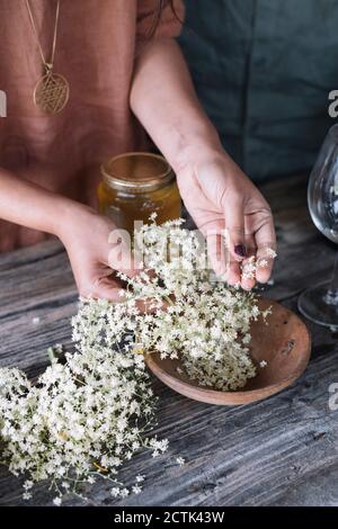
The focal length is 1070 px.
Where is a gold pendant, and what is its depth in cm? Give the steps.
Pixel: (51, 92)
Edges: (47, 113), (55, 73)
Size in the image = √((55 - 47)² + (113 - 73)²) = 41 px
Physical size ≈ 4.6 cm
Depth = focal length · physical size / size in the image = 1070 · 4.6 / 41 = 120.0 cm
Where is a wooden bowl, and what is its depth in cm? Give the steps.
Pixel: (263, 347)
Edges: (171, 388), (310, 339)
Size in the image = √((310 - 171)² + (388 - 339)²) = 147 px
Physical size ≈ 14.7 cm
Depth = focal length · physical size / size in the image = 1070 · 14.7 / 147 = 107.0 cm
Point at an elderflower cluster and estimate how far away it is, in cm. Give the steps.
Pixel: (180, 311)
Edges: (135, 248), (248, 378)
Size in the image = √((248 - 135)² + (378 - 248)²) = 172 px
Physical size ≈ 17.2 cm
Depth = focal length · physical size / size in the image = 1070 · 17.2 / 172 = 107.0 cm
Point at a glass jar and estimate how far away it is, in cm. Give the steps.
Pixel: (138, 189)
Edges: (99, 186), (178, 194)
Size in the image = √((178 - 99)² + (194 - 186)²) = 79 px
Physical size ≈ 9.0 cm
Depth = focal length · physical size / size in the image = 1070 · 9.0 / 79 = 121.9 cm
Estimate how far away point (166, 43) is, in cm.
131.5
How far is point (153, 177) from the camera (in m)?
1.22
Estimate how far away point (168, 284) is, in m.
1.07
